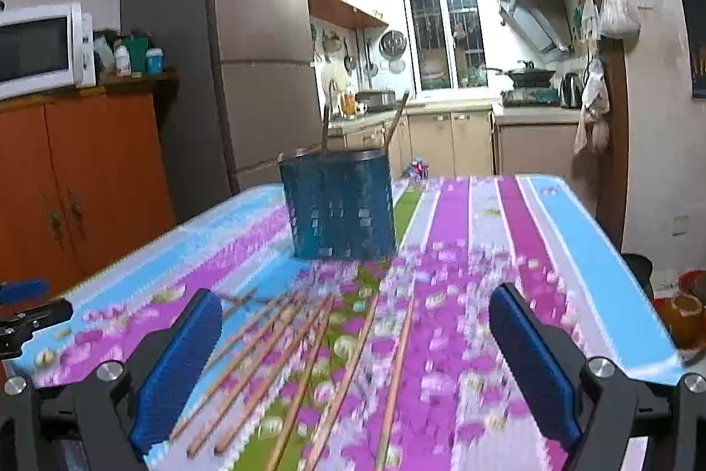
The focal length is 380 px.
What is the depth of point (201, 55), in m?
1.078
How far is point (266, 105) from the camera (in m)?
1.251
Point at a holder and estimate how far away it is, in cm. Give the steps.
Location: (339, 206)
Endpoints: (288, 208), (393, 201)
Span in pixels = sqrt((393 - 288)**2 + (208 - 201)**2) = 105 px
True span ~ 13.9 cm
Distance = focal length * true span / span in pixels = 380 * 13.9 / 105 = 50.3 cm
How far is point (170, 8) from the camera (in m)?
1.093
